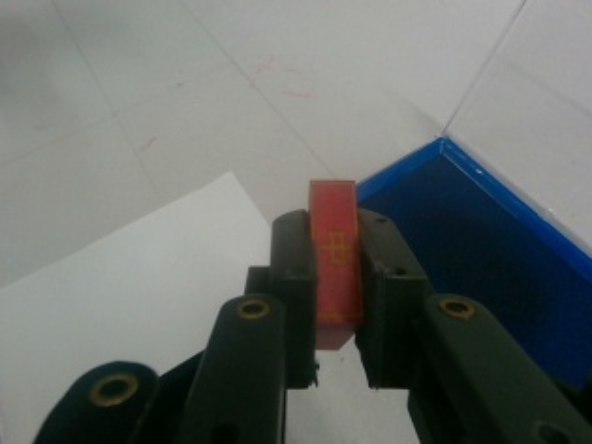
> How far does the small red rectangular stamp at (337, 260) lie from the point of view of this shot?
90 millimeters
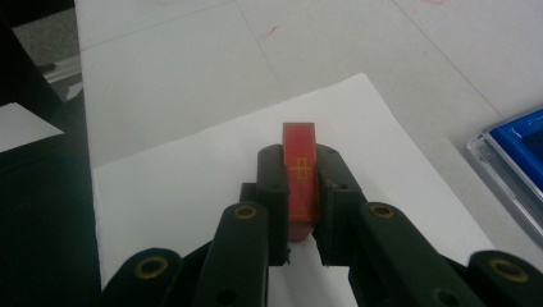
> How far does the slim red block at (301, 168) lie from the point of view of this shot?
90 millimeters
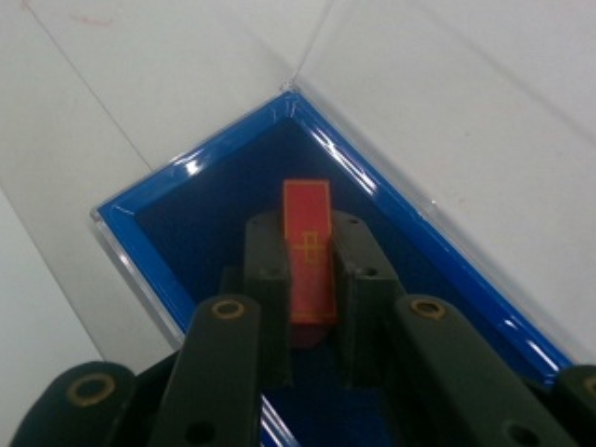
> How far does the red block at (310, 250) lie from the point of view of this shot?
91 millimeters
